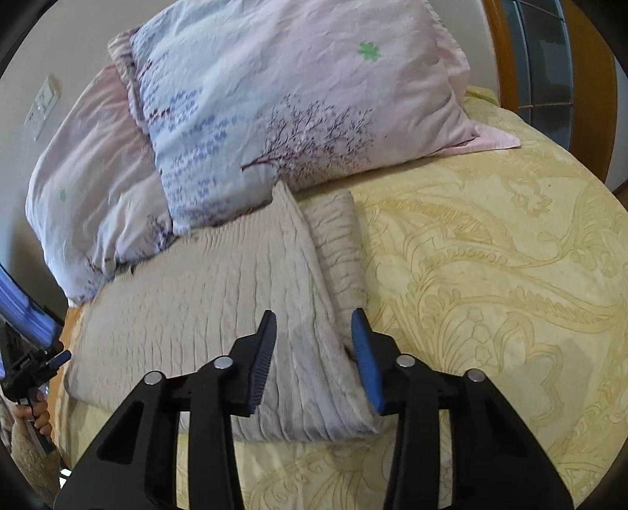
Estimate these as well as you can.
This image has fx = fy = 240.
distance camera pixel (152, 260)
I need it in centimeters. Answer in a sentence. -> The picture puts pixel (152, 260) at a depth of 33.3 cm.
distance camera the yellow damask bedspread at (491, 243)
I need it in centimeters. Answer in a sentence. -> The picture puts the yellow damask bedspread at (491, 243) at a depth of 14.9 cm.
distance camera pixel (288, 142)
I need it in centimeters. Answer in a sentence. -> The picture puts pixel (288, 142) at a depth of 21.9 cm.
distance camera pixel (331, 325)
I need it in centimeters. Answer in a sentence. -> The picture puts pixel (331, 325) at a depth of 13.2 cm.
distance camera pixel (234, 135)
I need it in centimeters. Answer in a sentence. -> The picture puts pixel (234, 135) at a depth of 21.9 cm.
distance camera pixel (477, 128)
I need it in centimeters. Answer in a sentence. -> The picture puts pixel (477, 128) at a depth of 23.4 cm.
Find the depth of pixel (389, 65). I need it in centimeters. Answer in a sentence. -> The picture puts pixel (389, 65) at a depth of 17.1 cm.
